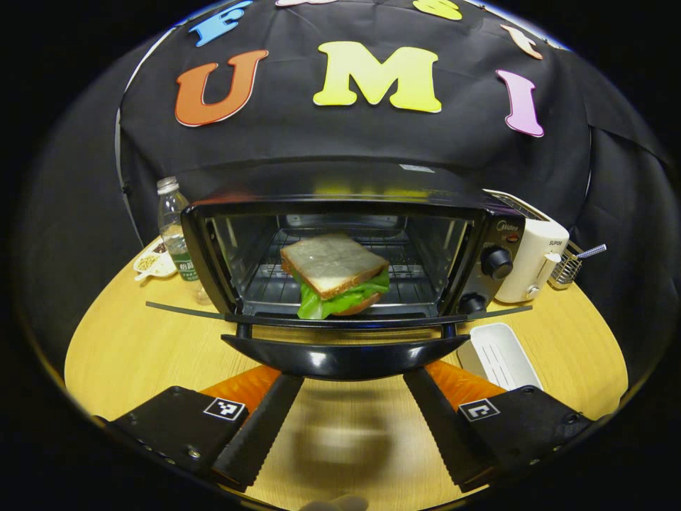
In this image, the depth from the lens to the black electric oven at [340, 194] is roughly 173 millimeters.
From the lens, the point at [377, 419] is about 170 millimeters away.
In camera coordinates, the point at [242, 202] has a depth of 165 millimeters.
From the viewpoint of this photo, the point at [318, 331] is 269 millimeters away.
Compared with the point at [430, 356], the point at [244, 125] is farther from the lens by 371 millimeters.
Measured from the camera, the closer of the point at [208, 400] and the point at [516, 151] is the point at [208, 400].
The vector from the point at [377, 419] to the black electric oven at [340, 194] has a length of 246 millimeters.
